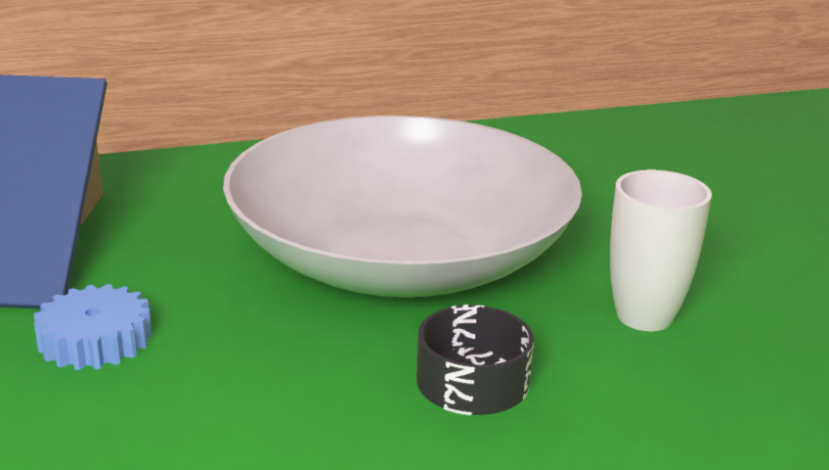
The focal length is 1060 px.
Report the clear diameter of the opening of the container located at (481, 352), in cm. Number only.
4.8
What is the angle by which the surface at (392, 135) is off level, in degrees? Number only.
60
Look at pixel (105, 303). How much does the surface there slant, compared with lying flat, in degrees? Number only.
0
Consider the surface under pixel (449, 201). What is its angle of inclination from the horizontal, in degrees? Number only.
28
